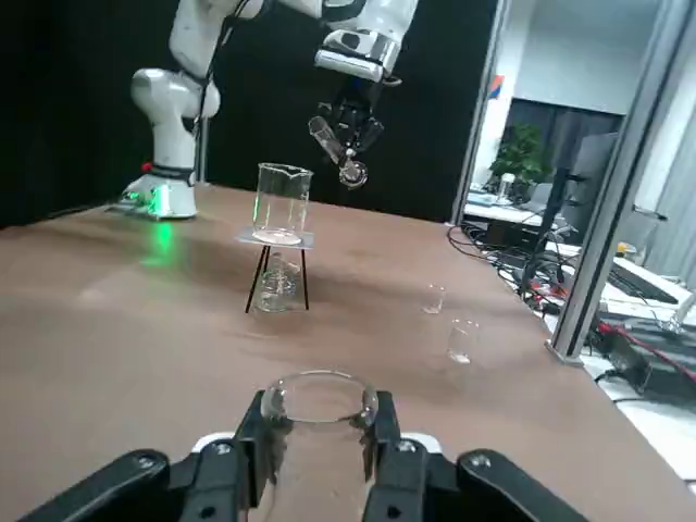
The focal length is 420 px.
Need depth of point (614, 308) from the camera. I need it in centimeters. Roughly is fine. Approximately 92 cm.
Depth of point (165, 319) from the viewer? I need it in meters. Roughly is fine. The depth is 0.65 m.
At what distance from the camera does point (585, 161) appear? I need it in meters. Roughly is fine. Estimated at 1.51 m.
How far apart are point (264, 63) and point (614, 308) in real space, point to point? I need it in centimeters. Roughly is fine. I'd say 153 cm.
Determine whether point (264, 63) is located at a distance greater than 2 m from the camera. nope
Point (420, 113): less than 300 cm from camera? yep
